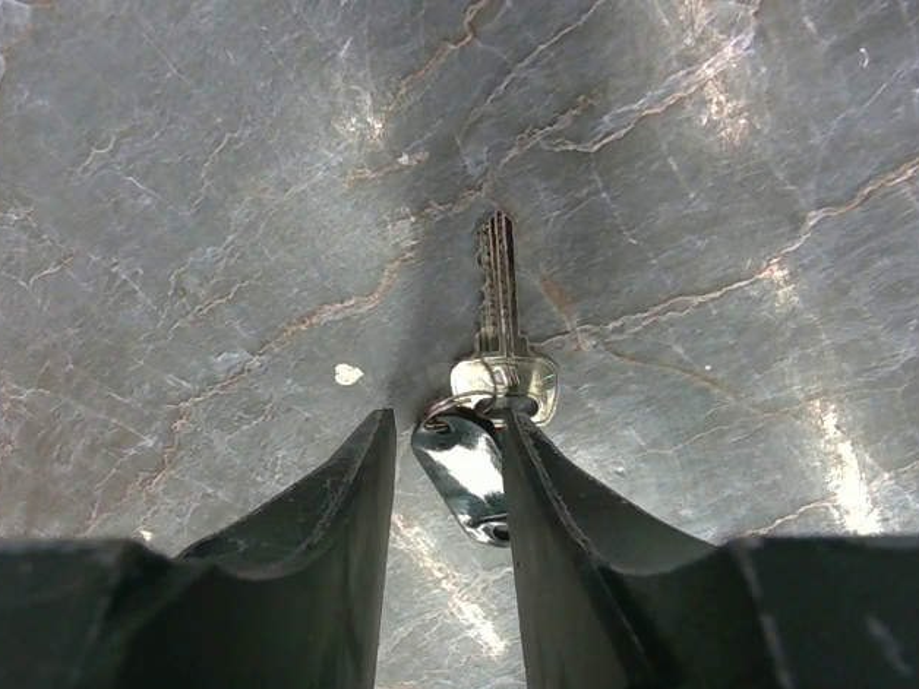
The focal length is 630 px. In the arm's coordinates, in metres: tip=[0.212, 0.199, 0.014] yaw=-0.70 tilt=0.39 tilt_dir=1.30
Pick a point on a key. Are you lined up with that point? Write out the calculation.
Key: pixel (508, 373)
Spot straight below the gripper: (449, 422)
Offset right in the image ≈ 0.013 m
Offset up in the image ≈ 0.015 m
Image right, in the arm's axes = (cos(yaw), sin(yaw)) = (cos(-0.70), sin(-0.70)) = (0.765, -0.644)
Image up, in the arm's axes = (-sin(yaw), cos(yaw)) = (0.644, 0.765)
Move = offset right × image right + offset up × image up = 0.013 × (0.765, -0.644) + 0.015 × (0.644, 0.765) = (0.020, 0.003) m
New position = tip + move = (0.212, 0.199) + (0.020, 0.003) = (0.232, 0.202) m
Length of the move = √(0.020² + 0.003²) = 0.02022 m
Lined up (within 0.02 m)? 0.02022 ≥ 0.02, so no
